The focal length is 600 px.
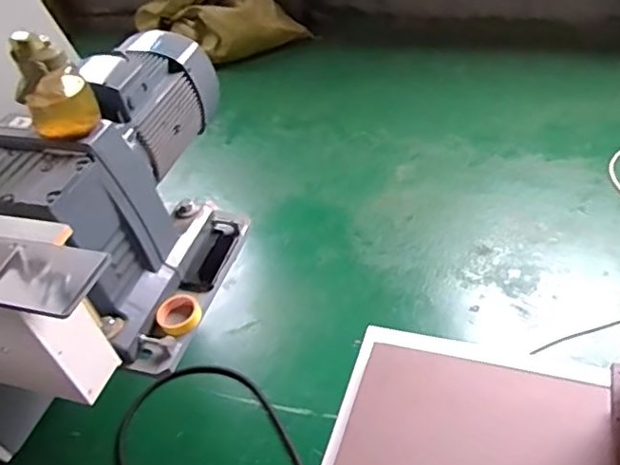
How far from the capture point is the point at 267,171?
2.66m

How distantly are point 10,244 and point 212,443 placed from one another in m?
1.00

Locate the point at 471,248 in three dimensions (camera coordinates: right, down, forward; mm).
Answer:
(621, 60, 2266)

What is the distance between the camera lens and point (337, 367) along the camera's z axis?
1943 mm

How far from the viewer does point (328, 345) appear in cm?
201.3

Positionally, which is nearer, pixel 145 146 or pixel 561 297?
pixel 145 146

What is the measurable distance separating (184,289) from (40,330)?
45.3 cm

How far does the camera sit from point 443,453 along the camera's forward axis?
1165 millimetres

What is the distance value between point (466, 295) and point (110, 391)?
1.24 metres

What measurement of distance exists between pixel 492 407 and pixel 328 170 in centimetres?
162.8

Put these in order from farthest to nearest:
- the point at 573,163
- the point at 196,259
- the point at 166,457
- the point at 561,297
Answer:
1. the point at 573,163
2. the point at 561,297
3. the point at 166,457
4. the point at 196,259

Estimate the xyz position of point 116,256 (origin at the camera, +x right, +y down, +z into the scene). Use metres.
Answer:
(-0.404, 0.051, 1.262)

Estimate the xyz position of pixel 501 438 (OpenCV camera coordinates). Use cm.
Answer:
(38.8, 41.8, 117.7)

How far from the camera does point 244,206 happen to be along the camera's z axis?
250.5 centimetres

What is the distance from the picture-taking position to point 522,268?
2150 millimetres

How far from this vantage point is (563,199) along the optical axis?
2405mm

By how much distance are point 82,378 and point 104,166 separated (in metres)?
0.41

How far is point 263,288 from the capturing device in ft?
7.37

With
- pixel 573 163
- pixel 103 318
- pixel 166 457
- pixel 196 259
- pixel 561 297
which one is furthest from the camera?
pixel 573 163

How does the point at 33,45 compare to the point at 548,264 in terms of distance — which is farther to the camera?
the point at 548,264

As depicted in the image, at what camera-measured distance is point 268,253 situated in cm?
233.6

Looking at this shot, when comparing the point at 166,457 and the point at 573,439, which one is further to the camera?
the point at 166,457

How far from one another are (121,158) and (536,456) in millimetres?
1034
